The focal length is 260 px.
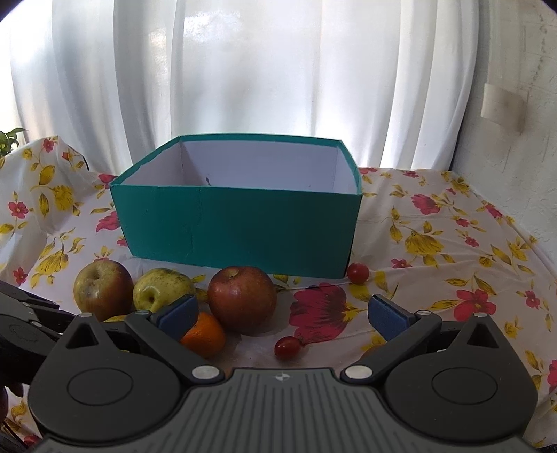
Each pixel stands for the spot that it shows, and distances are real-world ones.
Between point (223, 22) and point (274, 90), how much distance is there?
0.185 meters

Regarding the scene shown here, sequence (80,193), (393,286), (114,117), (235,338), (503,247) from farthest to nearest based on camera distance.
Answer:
(114,117) > (80,193) > (503,247) > (393,286) > (235,338)

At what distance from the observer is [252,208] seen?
0.249 m

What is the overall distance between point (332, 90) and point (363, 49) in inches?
4.57

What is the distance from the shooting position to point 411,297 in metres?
0.272

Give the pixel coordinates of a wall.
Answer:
(522,139)

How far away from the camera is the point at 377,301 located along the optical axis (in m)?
0.122

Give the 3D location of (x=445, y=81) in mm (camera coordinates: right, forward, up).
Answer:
(399, 460, 377)

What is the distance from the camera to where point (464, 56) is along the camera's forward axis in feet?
1.313

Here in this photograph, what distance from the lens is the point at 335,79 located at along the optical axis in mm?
462

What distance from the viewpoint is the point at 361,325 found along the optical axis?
0.242 meters

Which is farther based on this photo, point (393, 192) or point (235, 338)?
point (393, 192)

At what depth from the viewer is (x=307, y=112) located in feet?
1.670

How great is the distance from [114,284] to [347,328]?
9.13 inches

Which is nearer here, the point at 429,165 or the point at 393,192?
the point at 393,192

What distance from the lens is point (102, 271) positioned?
215mm

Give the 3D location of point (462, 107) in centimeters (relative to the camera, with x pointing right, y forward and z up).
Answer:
(45.2, 47.7, 31.8)

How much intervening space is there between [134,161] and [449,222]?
682 millimetres

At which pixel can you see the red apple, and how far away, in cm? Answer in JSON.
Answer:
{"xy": [242, 294], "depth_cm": 21.4}
